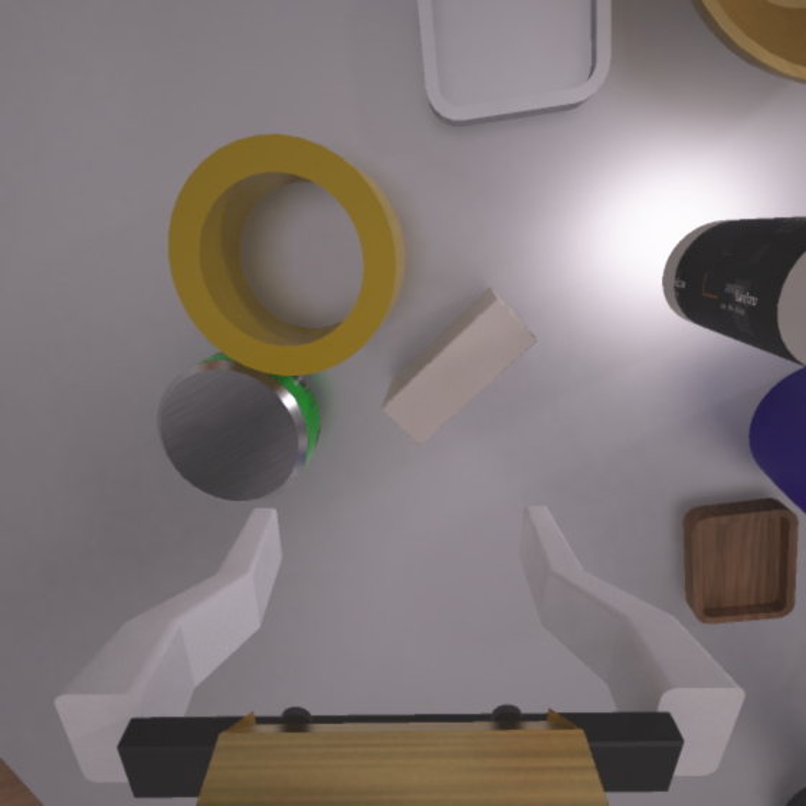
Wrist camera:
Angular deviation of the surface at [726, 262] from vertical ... 0°
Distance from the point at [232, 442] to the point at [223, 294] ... 79 mm
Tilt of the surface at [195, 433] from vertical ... 90°
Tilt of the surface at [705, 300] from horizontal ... 90°
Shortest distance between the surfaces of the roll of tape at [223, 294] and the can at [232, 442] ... 5 mm
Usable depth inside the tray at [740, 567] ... 8 mm
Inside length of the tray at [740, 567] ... 66 mm
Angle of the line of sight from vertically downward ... 19°
